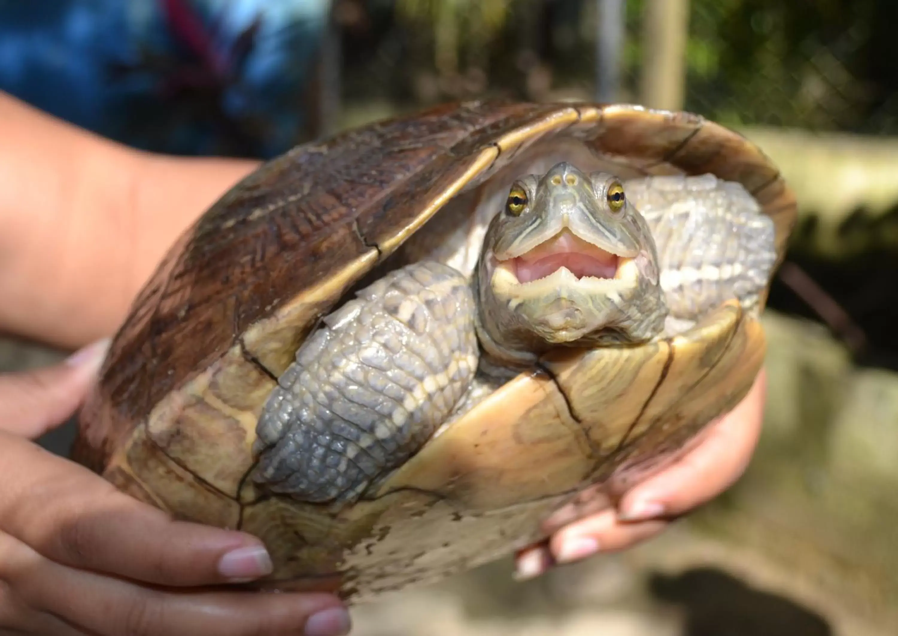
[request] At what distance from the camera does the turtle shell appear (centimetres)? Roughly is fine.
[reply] 24 cm
